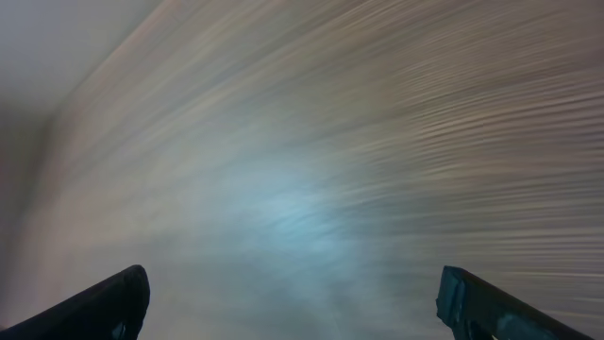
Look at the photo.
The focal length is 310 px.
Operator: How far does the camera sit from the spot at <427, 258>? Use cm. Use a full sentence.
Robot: The spot at <427, 258> is at a depth of 16.0 centimeters.
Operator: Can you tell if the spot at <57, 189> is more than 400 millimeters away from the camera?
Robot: yes
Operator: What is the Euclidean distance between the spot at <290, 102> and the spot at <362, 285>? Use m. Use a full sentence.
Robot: The distance of the spot at <290, 102> from the spot at <362, 285> is about 0.149 meters.
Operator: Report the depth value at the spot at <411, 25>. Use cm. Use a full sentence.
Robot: In camera coordinates, the spot at <411, 25> has a depth of 19.8 centimeters.
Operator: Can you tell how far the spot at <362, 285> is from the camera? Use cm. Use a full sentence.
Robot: In camera coordinates, the spot at <362, 285> has a depth of 17.8 centimeters.
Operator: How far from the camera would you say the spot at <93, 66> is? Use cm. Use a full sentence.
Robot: The spot at <93, 66> has a depth from the camera of 63.8 centimeters.
